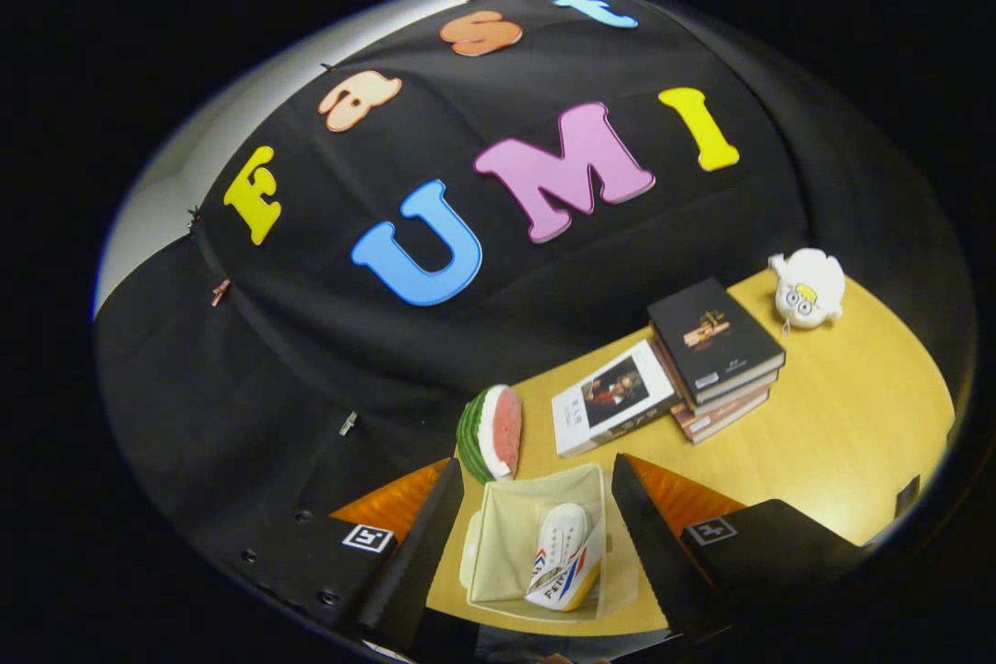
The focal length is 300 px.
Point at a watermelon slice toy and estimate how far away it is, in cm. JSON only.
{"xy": [491, 433], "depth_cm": 61.8}
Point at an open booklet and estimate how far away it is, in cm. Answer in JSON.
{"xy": [610, 397], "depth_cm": 58.6}
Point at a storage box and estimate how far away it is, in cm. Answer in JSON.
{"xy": [502, 539], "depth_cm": 38.3}
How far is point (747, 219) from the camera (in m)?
0.68
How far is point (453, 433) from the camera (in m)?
1.07
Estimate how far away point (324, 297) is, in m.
0.80
